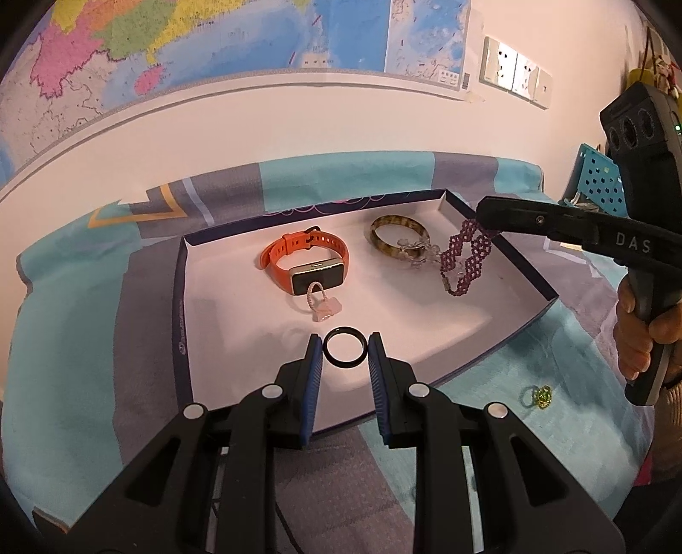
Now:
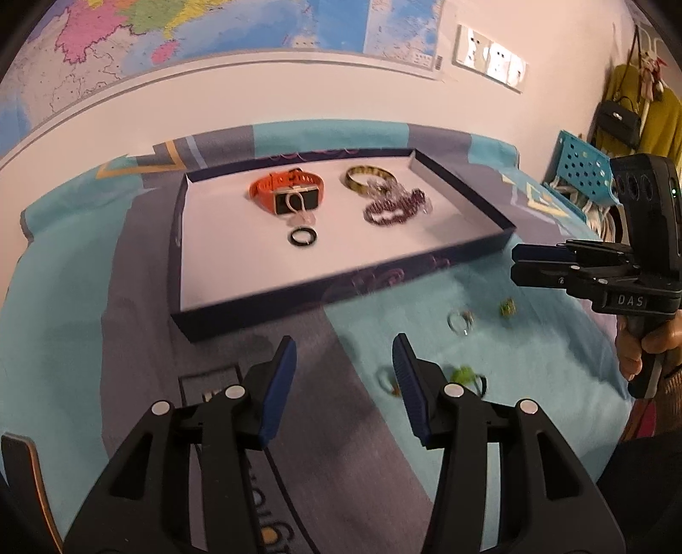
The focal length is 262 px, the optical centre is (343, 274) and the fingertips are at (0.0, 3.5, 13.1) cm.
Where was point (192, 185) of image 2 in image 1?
[192, 249]
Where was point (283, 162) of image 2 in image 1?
[297, 217]
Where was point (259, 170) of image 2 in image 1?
[270, 228]
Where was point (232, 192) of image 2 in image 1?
[240, 257]
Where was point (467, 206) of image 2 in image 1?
[508, 268]
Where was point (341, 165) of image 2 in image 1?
[365, 218]
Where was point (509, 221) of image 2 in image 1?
[552, 289]
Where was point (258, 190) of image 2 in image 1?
[270, 260]
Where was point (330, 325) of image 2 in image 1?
[366, 447]
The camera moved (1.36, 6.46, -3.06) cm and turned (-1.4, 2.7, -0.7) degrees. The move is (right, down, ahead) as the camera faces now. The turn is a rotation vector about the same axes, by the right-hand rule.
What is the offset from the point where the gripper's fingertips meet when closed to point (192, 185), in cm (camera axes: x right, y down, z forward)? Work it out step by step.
Same point in image 1: (192, 249)
Lens distortion: too large to triangulate
Depth by eye: about 23.4 cm
Right of the camera: about -16.1 cm
Down from the camera: about -9.5 cm
From the fingertips = (right, down, depth) - fingertips = (-16.1, -9.5, 23.4) - (0.0, 3.5, 13.1) = (-16.1, -13.0, 10.3) cm
If I closed now, would that point be between the fingertips? no
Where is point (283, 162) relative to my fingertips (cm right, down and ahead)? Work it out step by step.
Same point in image 1: (297, 217)
Lens distortion: too large to triangulate
Depth by eye: about 26.8 cm
Right of the camera: about -6.7 cm
Down from the camera: about -12.6 cm
From the fingertips = (right, down, depth) - fingertips = (-6.7, -12.6, 26.8) - (0.0, 3.5, 13.1) = (-6.7, -16.1, 13.7) cm
If I closed now, would that point be between the fingertips? no
